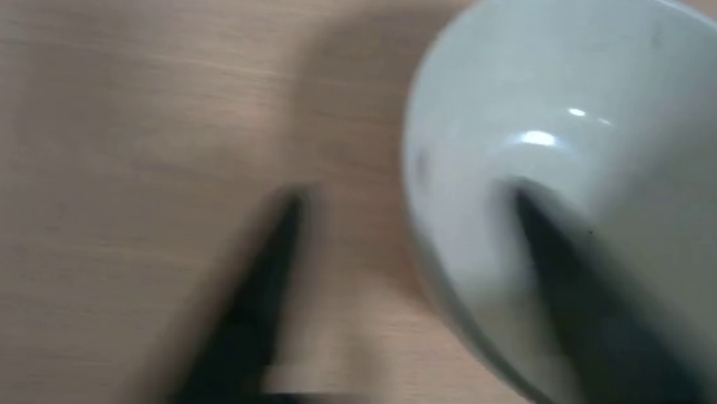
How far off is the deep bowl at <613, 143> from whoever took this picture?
It's about 0.182 meters away.

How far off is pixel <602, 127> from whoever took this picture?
It's about 0.180 meters away.

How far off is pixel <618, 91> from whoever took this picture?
It's about 0.154 meters away.

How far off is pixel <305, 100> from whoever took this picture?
It's about 0.170 meters away.

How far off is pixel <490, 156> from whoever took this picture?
It's about 0.179 meters away.

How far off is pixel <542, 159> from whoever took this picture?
It's about 0.187 meters away.

